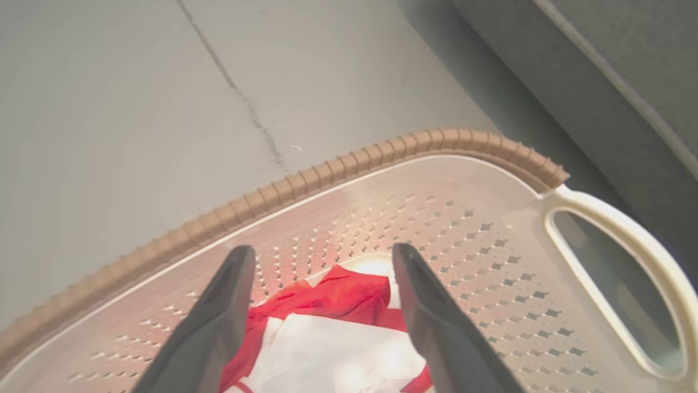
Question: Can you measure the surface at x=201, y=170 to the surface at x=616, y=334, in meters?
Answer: around 0.32 m

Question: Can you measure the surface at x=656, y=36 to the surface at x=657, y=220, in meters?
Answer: around 0.14 m

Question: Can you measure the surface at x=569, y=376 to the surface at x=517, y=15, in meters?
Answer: around 0.27 m

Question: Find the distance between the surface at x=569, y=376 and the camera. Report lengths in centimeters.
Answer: around 18 cm

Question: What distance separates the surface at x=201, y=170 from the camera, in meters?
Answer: around 0.32 m

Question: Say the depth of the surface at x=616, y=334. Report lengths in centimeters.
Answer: around 16 cm

